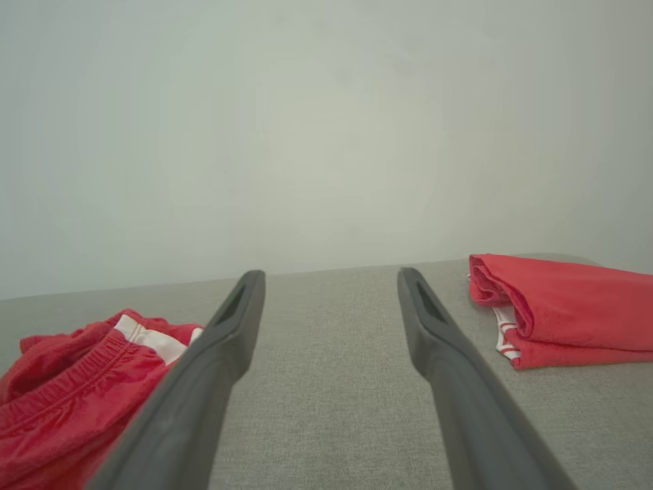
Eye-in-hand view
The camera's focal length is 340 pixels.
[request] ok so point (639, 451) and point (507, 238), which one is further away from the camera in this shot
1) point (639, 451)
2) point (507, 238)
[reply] 2) point (507, 238)
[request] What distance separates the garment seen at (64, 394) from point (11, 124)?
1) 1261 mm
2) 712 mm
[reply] 2) 712 mm
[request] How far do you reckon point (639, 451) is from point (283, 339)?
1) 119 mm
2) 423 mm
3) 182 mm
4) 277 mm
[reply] 4) 277 mm
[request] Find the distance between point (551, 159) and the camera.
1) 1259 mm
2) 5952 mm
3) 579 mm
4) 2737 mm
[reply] 3) 579 mm
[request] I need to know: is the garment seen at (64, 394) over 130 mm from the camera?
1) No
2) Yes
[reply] 2) Yes
